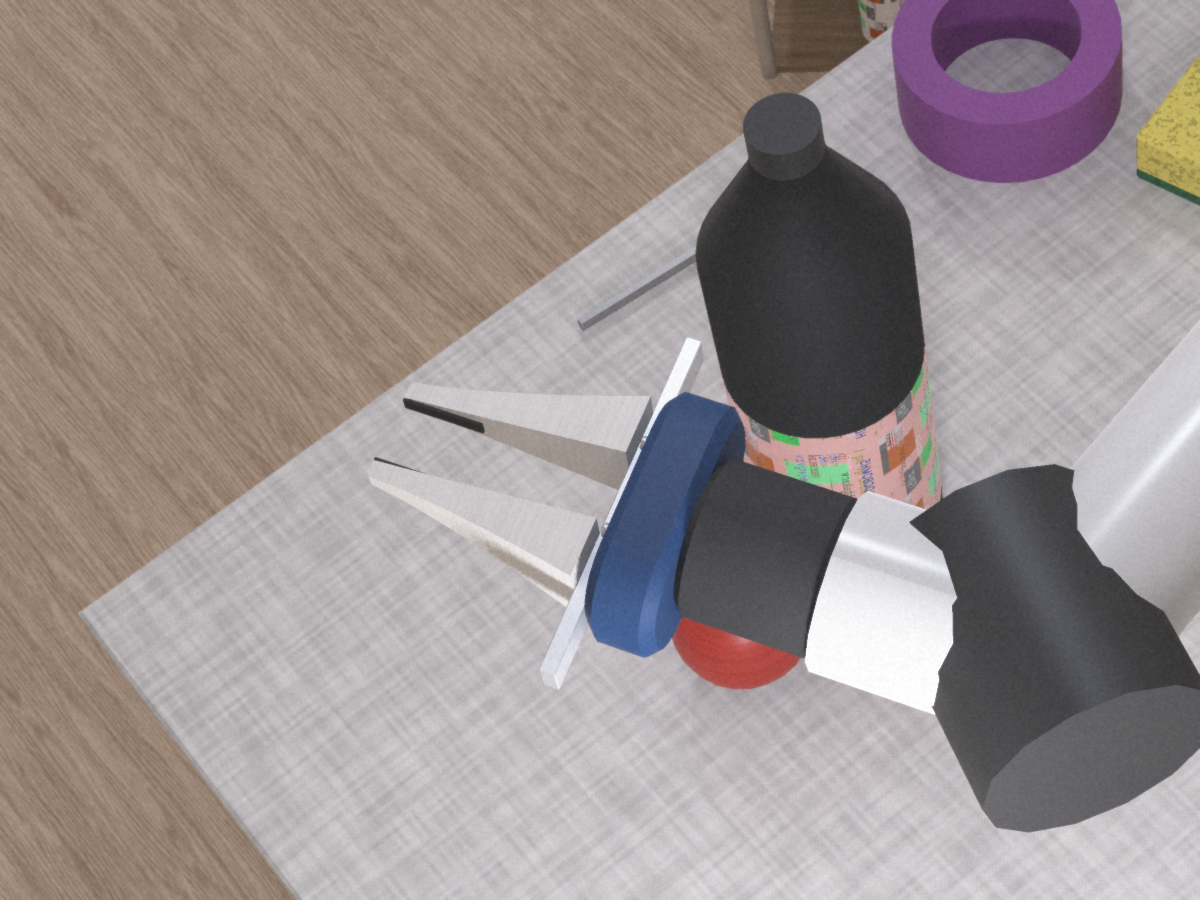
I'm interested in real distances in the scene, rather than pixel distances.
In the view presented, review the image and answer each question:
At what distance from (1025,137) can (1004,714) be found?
22.65 inches

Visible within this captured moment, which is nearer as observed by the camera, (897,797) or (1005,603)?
(1005,603)

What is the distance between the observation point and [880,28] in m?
2.571

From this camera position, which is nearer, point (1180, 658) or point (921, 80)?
point (1180, 658)

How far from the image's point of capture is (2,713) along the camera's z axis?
238.0 centimetres

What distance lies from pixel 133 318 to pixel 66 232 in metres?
0.138

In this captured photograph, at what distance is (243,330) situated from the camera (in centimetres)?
256.0

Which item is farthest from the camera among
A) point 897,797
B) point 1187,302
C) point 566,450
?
point 1187,302

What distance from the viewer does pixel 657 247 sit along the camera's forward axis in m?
1.394

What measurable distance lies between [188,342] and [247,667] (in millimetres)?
1298

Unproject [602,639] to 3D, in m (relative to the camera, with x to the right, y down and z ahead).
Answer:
(0.001, 0.063, 0.895)

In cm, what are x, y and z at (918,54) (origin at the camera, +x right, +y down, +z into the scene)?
(16.2, -20.1, 137.1)

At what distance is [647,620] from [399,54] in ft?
6.244

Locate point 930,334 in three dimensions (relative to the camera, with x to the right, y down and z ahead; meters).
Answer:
(0.164, -0.057, 1.337)

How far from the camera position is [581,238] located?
2.551m

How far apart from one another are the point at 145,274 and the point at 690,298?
1339 mm

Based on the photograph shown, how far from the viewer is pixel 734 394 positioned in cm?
114.2

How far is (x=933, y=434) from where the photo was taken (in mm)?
1197

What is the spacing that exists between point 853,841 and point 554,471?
0.818 feet

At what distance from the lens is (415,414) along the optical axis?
1363 mm

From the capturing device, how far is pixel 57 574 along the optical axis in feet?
8.032

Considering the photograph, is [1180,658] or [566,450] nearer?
[1180,658]

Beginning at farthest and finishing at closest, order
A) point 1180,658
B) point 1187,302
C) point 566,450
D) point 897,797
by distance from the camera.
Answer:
point 1187,302
point 897,797
point 566,450
point 1180,658
